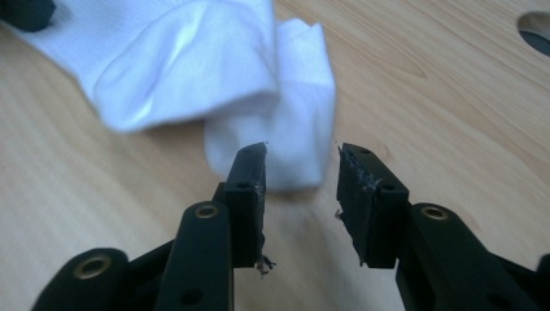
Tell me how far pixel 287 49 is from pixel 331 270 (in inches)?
4.86

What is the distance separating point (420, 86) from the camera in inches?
6.71

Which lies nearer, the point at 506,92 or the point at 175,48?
the point at 175,48

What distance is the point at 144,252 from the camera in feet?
0.396

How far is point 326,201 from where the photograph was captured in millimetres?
135

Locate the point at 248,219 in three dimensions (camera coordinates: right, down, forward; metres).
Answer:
(-0.007, 0.017, 0.075)

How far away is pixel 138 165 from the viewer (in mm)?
138

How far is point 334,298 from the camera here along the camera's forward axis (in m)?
0.117

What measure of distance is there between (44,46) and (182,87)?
4.13 inches

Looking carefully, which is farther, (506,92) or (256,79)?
(506,92)

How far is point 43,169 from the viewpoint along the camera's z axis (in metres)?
0.134

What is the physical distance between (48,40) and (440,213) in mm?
217

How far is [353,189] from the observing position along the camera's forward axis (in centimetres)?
8.7

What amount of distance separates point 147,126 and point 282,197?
7.3cm

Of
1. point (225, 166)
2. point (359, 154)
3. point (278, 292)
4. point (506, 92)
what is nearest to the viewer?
point (359, 154)

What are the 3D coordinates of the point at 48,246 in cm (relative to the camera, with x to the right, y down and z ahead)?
(-9.5, 3.9, 11.8)

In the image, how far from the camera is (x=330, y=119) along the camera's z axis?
0.153 m
